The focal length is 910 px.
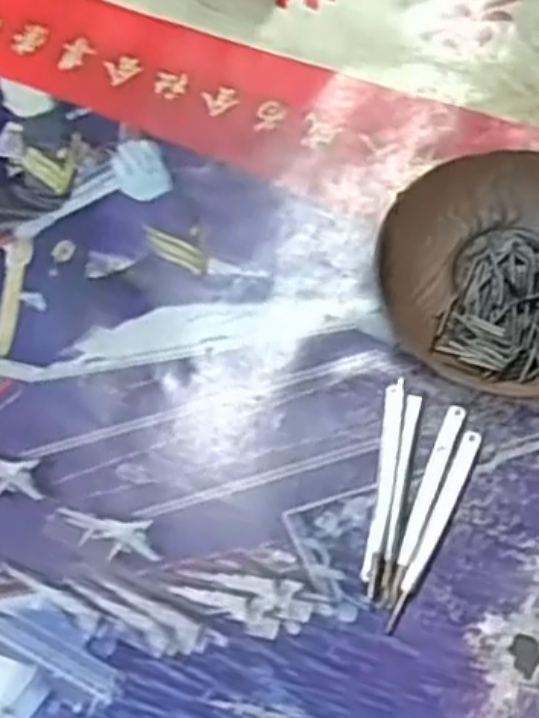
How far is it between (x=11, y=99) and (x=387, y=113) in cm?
18.9

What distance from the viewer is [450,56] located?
17.55 inches

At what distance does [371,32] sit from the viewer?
18.03 inches

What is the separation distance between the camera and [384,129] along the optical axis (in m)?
0.436

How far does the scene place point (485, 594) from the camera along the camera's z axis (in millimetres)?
351

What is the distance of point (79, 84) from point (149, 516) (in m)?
0.225

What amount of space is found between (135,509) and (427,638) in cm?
12.7

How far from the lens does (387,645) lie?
348mm

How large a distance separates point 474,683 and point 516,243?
18.5 centimetres

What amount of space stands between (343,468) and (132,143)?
7.54 inches

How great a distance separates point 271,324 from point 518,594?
15.1cm

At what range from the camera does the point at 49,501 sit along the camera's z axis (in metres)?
0.385

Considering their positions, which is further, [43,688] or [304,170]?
[304,170]

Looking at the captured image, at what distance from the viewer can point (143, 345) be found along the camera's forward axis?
40.7cm

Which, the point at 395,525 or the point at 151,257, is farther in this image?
the point at 151,257

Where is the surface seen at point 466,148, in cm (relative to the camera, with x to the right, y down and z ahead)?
(9.4, -10.1, 42.7)

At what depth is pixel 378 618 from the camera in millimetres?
352

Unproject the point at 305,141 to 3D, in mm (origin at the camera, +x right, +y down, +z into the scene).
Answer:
(18, -106, 439)

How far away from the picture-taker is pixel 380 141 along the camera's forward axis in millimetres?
434

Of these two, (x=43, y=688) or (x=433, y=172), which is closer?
(x=43, y=688)

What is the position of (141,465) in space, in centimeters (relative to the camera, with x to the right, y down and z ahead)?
(-5.3, 4.4, 38.7)
